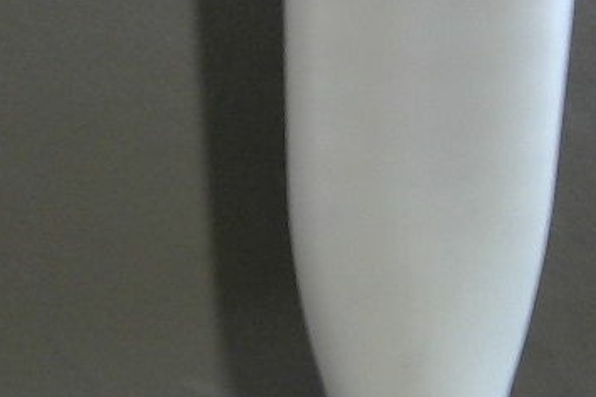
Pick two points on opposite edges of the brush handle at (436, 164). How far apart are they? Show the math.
Actual size ≈ 4.5 cm
Endpoints: (288, 164), (554, 164)
Size in pixels = 554 - 288 = 266 px
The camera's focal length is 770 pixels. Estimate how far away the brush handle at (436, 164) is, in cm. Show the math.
Distance from the camera = focal length × actual size / size in pixels = 770 × 4.5 / 266 = 13.0 cm
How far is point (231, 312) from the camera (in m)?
0.169
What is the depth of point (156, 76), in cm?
16.5
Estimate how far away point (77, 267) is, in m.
0.168
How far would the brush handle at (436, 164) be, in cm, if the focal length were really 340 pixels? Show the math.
Distance from the camera = focal length × actual size / size in pixels = 340 × 4.5 / 266 = 5.8 cm
